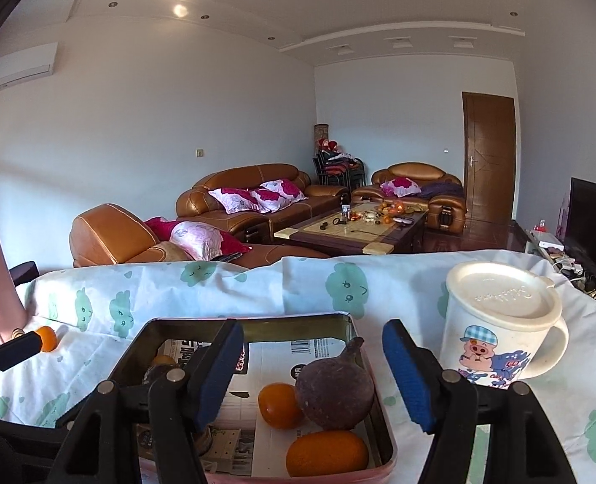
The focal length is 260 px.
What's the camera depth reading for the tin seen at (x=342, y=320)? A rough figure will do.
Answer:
Approximately 0.22 m
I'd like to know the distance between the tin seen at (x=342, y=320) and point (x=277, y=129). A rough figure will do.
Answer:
Approximately 3.84 m
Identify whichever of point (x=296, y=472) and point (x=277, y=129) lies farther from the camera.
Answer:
Point (x=277, y=129)
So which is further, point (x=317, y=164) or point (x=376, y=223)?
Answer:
Point (x=317, y=164)
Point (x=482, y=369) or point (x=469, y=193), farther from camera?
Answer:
Point (x=469, y=193)
